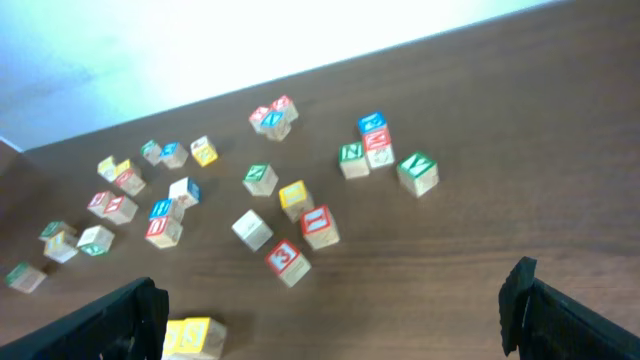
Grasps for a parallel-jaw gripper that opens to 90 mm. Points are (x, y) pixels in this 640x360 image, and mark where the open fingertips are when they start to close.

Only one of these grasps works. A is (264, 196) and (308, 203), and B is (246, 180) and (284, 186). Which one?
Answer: B

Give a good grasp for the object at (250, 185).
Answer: [[238, 203], [291, 169]]

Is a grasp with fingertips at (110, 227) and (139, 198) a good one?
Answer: Yes

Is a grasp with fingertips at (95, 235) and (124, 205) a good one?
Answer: No

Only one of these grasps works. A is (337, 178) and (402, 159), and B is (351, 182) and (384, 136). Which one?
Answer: A

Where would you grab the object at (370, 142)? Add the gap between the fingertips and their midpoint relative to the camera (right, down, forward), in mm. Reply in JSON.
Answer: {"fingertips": [[336, 160], [398, 139]], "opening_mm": 84, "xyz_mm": [64, -37, 417]}

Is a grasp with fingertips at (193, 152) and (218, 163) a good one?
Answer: Yes

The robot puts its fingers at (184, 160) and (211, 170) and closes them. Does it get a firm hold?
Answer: No

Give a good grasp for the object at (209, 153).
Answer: [[194, 161], [221, 146]]

